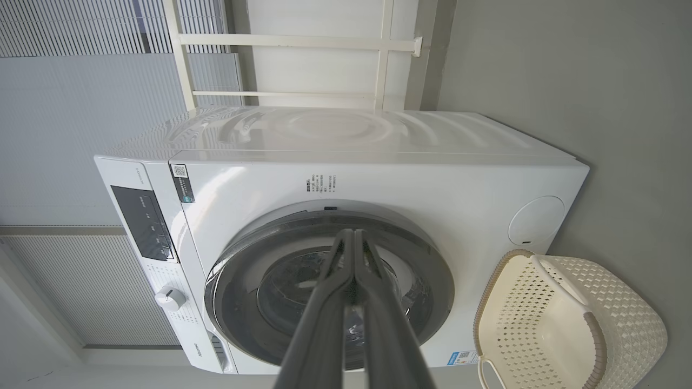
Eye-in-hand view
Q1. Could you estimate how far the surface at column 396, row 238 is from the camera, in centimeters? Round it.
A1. 39cm

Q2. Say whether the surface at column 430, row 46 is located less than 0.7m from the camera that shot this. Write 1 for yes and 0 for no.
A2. 0

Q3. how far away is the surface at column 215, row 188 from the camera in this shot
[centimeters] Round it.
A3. 40cm

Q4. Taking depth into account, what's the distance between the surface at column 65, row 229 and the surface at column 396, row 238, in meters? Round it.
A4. 1.66m

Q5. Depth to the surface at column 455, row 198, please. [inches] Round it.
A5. 17in

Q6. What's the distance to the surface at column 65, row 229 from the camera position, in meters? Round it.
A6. 1.22m

